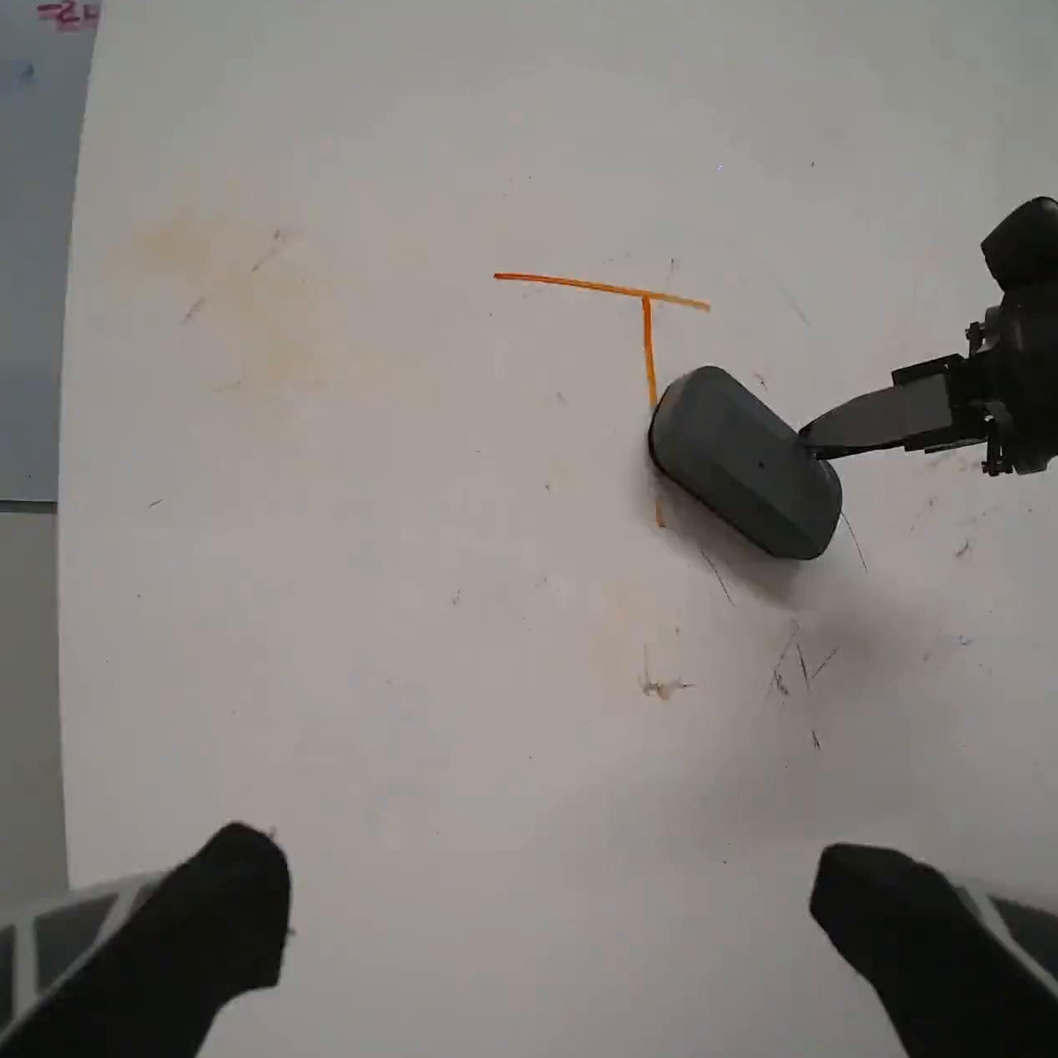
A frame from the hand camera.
For the dark grey oblong eraser seen at (722, 443), the width is 6.1 centimeters.
